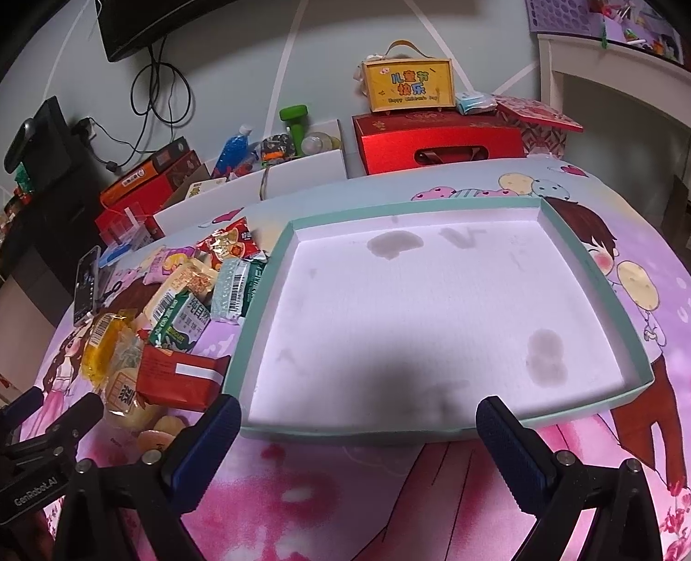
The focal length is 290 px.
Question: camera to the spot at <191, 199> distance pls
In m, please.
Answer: Roughly 0.484 m

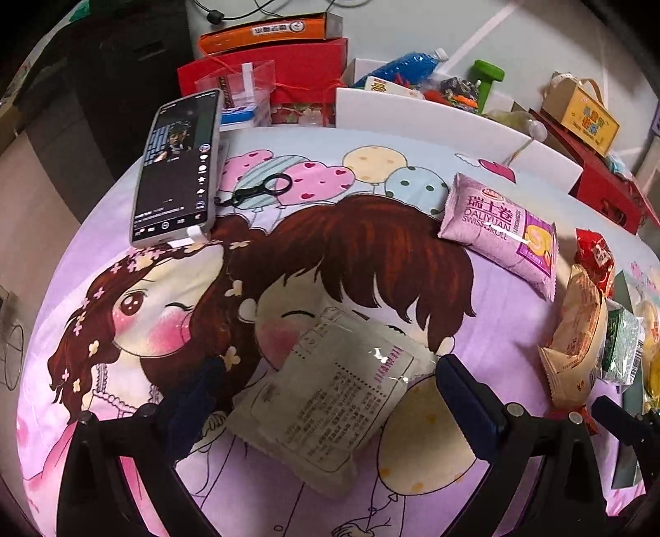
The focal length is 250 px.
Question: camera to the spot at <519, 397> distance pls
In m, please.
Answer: Roughly 0.107 m

